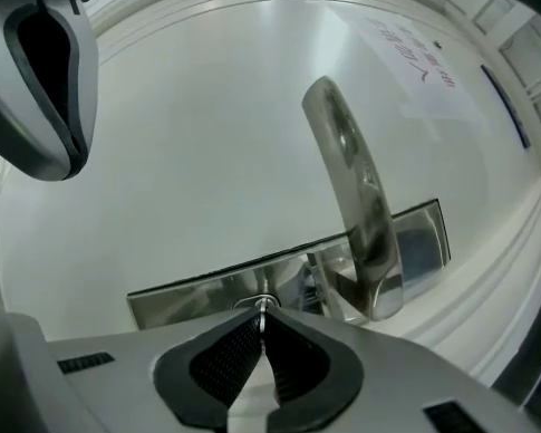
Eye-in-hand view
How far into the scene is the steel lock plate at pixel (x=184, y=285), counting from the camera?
0.125 m

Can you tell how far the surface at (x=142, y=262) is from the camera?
0.131 m

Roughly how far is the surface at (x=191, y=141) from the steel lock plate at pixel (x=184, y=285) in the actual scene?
0.132 m

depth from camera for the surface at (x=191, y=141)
0.146 m

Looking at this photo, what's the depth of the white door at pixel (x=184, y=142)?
0.146 m

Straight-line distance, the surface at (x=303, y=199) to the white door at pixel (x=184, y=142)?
0.125 m

